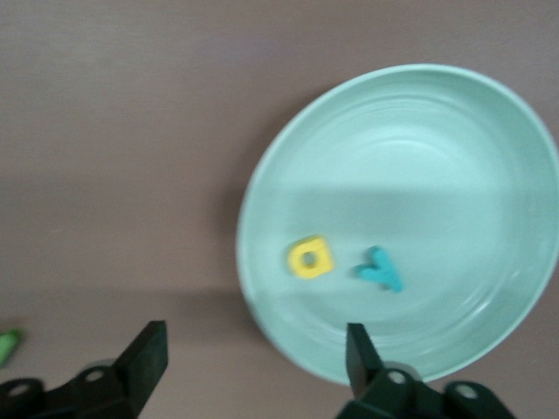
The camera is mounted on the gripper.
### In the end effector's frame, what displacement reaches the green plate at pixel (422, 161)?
98 mm to the right, 84 mm up and 53 mm forward

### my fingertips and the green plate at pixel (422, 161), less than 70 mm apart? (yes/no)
no

